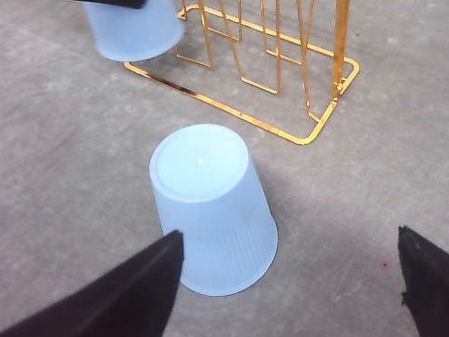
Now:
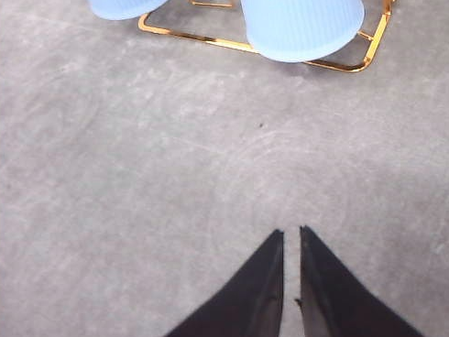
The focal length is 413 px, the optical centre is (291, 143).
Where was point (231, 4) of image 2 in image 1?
[210, 64]
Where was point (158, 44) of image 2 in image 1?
[139, 84]
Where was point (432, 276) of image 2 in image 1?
[328, 319]
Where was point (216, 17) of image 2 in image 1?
[195, 72]
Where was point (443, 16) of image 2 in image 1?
[376, 114]
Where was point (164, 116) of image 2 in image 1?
[133, 149]
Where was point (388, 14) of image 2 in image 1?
[334, 103]
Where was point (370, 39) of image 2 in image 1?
[317, 121]
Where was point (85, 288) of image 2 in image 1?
[34, 289]
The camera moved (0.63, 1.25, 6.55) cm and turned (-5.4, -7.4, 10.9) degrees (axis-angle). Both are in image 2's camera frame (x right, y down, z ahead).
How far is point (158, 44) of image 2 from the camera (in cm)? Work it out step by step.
Same point in image 1: (139, 84)
Lens distortion: small
With the camera's turn undone = (139, 84) rotated by (5.4, 7.4, -10.9) degrees = (183, 71)
Disparity in y = 71 - 44 = 27 px
Pixels from centre = 71 - 143 = -72 px
Depth = (focal length * move down - pixels from centre * move ahead) / disparity = (413 * 1.25 - (-72) * 6.55) / 27 = (516.25 - (-471.6)) / 27 = 987.85 / 27 = 36.6 cm
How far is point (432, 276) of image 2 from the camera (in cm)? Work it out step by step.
Same point in image 1: (328, 319)
Lens distortion: small
With the camera's turn undone = (328, 319) rotated by (5.4, 7.4, -10.9) degrees = (409, 264)
Disparity in x = 409 - 432 = -23 px
Pixels from centre = 409 - 291 = 118 px
Depth = (focal length * move right - pixels from centre * move ahead) / disparity = (413 * 0.63 - 118 * 6.55) / (-23) = (260.19 - 772.9) / (-23) = -512.71 / (-23) = 22.3 cm
